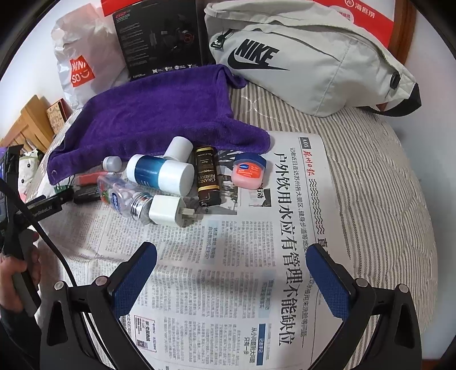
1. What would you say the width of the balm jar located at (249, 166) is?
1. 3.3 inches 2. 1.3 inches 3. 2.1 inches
2.
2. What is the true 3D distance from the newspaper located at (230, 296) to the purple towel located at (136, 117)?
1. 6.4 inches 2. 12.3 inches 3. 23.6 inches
2.
